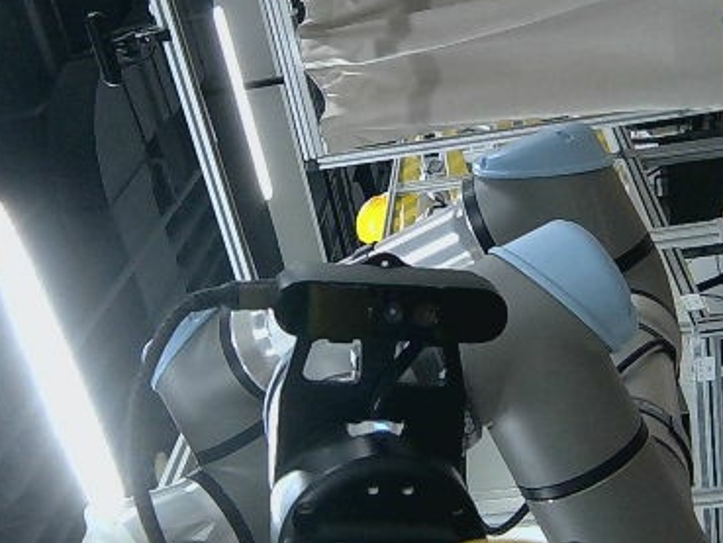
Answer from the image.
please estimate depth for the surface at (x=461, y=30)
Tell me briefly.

Depth: 6.5 feet.

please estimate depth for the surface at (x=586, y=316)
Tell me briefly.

Depth: 1.5 feet.

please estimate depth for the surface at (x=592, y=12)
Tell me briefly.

Depth: 6.2 feet.

